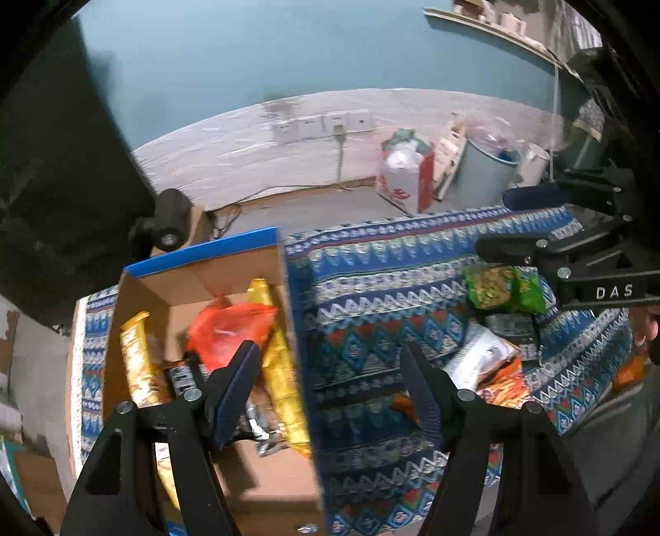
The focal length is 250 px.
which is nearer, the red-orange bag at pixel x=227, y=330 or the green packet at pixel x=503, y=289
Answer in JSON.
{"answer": "red-orange bag"}
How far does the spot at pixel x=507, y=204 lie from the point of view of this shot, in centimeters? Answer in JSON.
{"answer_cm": 15.7}
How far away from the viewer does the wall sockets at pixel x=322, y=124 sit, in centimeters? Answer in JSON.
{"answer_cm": 73.1}
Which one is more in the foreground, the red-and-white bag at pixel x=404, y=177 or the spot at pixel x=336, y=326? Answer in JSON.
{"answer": "spot at pixel x=336, y=326"}
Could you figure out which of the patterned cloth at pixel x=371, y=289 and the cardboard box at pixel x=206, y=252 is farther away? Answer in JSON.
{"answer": "patterned cloth"}
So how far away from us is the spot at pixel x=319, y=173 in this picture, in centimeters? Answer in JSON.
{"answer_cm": 90.5}
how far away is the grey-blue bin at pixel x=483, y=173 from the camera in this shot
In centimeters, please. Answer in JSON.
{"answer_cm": 73.9}
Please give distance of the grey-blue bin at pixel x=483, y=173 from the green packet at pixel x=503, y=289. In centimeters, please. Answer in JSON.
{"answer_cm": 68.5}
